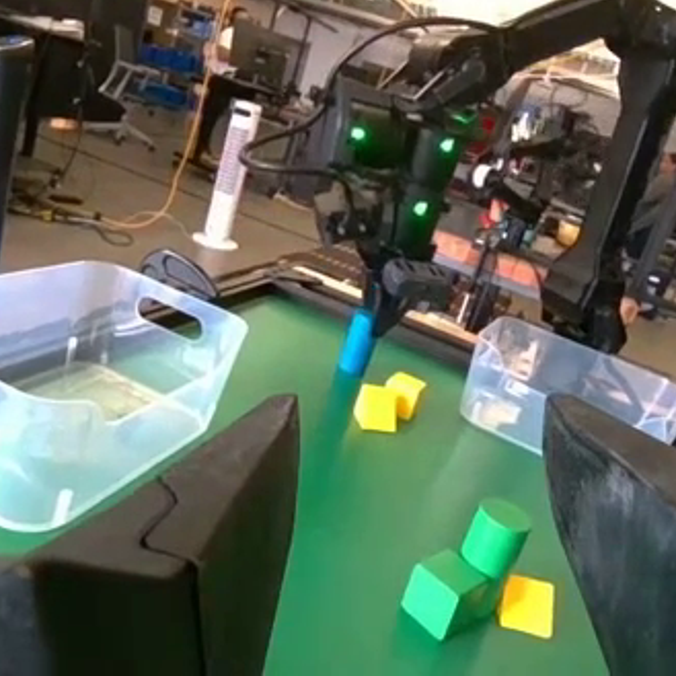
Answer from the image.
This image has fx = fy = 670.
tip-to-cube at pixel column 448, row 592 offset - Right 3.1 cm / down 19.8 cm / forward 17.7 cm.
